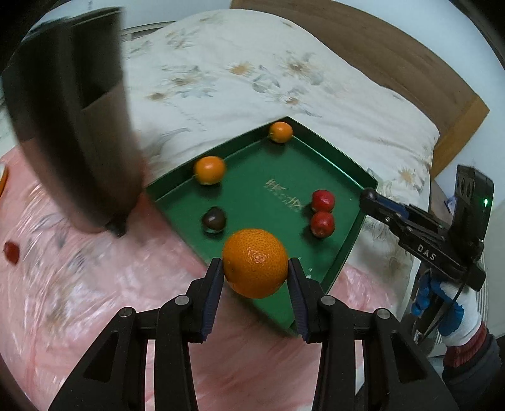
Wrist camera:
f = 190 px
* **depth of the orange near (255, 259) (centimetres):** 11
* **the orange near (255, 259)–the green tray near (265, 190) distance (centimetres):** 17
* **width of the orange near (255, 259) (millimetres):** 38
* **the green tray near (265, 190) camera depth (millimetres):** 267
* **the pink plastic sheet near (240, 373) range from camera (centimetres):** 13
